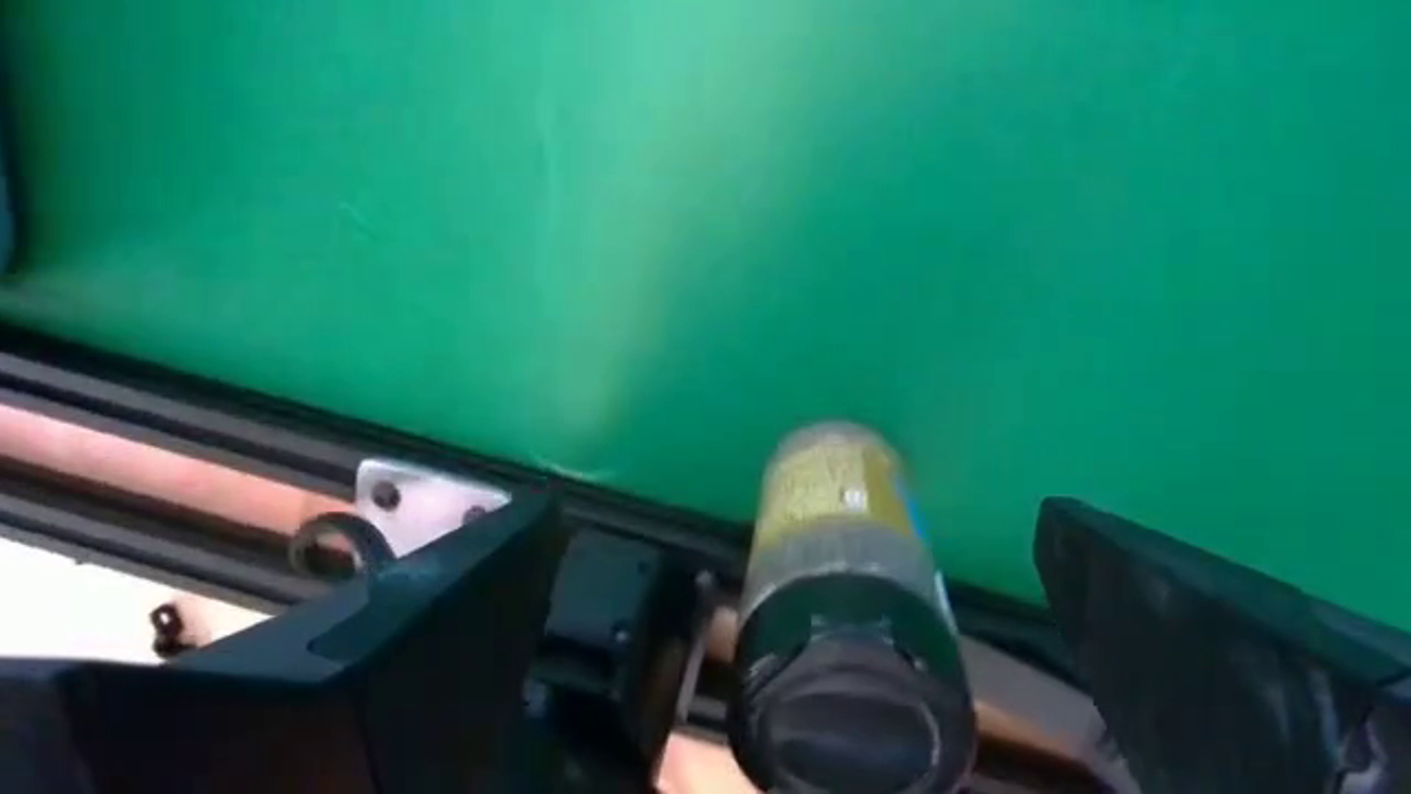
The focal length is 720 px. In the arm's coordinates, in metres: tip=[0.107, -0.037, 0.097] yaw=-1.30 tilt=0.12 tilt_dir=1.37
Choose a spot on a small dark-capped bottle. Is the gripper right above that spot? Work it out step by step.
Small dark-capped bottle: at (847, 585)
Going straight down, the gripper lands at: (787, 362)
Error right in the image ≈ 0.013 m
Error up in the image ≈ -0.021 m
Image right, in the arm's axes = (cos(yaw), sin(yaw)) = (cos(-1.30), sin(-1.30)) = (0.267, -0.964)
Image up, in the arm's axes = (-sin(yaw), cos(yaw)) = (0.964, 0.267)
Move = error right × image right + error up × image up = 0.013 × (0.267, -0.964) + (-0.021) × (0.964, 0.267) = (-0.017, -0.018) m
Goal = tip + move = (0.107, -0.037) + (-0.017, -0.018) = (0.090, -0.055) m
Distance to move = √((-0.017)² + (-0.018)²) = 0.025 m
Lined up (within 0.02 m)? 0.025 ≥ 0.02, so no
